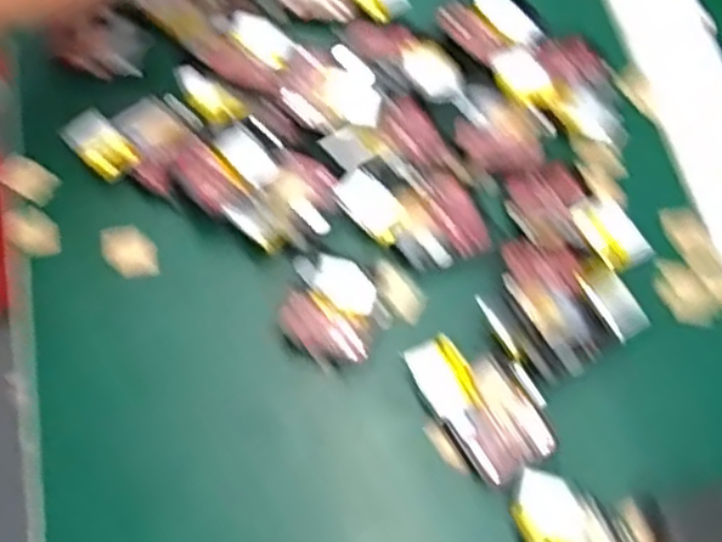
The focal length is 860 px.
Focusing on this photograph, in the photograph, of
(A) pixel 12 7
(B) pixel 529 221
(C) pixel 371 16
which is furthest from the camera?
(C) pixel 371 16

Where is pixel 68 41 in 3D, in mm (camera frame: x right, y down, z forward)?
(-136, -107, 400)

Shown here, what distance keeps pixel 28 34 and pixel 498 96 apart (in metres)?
0.218

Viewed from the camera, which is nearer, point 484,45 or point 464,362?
point 464,362

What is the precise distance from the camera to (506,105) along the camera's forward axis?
0.394 m

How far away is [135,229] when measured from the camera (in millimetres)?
380

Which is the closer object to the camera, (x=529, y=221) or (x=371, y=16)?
(x=529, y=221)

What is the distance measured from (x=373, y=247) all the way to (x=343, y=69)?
0.084 meters

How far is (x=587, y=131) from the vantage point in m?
0.383

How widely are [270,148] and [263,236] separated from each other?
4.5 cm

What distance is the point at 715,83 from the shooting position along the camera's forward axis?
16.45 inches

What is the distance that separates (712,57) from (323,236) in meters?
0.217

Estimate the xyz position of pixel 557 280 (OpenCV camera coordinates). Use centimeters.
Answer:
(8.1, 0.3, 35.3)

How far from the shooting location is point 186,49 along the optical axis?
1.288 ft

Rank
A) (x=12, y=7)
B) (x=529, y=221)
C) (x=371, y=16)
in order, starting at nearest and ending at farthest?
(x=12, y=7)
(x=529, y=221)
(x=371, y=16)

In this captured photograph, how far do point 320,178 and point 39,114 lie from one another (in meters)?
0.134

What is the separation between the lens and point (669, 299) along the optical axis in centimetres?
37.2

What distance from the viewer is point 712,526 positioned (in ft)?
1.049

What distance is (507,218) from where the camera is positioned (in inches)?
14.79

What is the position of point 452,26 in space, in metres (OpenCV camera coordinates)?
(0.043, -0.116, 0.403)

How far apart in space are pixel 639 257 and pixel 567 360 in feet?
0.199

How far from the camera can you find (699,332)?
36.8cm

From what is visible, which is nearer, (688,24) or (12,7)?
(12,7)
